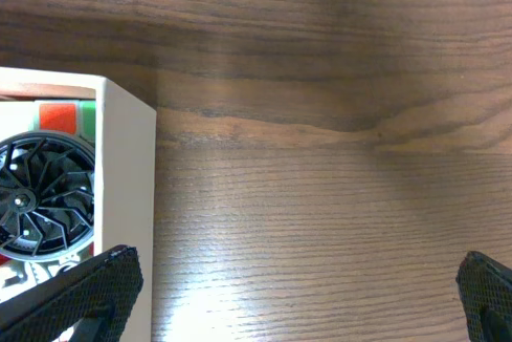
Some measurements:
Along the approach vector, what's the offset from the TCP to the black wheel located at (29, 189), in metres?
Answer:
The fingertips would draw level with the black wheel located at (29, 189) after a forward move of 0.040 metres.
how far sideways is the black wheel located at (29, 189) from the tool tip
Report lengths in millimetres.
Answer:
Compared with the fingertips, the black wheel located at (29, 189) sits off to the side by 103 millimetres left.
